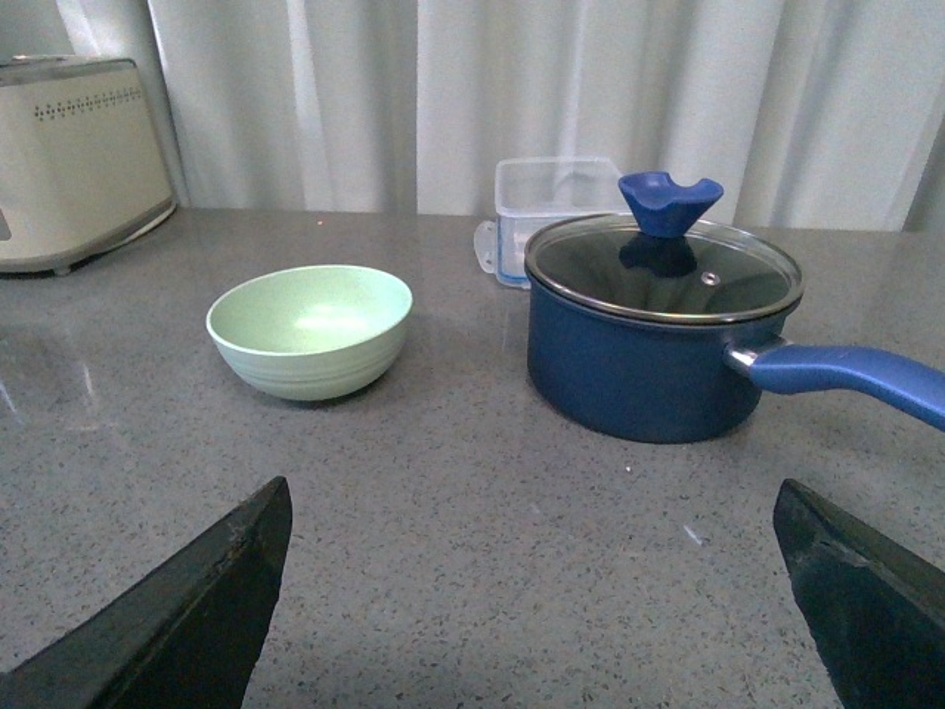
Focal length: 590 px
Operator: left or right to line up w/ the green bowl at pixel (309, 327)?
Robot: Left.
Operator: Am I to the right of the dark navy pot at pixel (665, 333), meaning I should slide left? Reply YES or NO.
Robot: NO.
Operator: How far does the hand have to reach forward to get level with the dark navy pot at pixel (665, 333)?
Robot: 19.9 cm.
Operator: remaining gripper advance to the green bowl at pixel (309, 327)?
Robot: 31.9 cm.
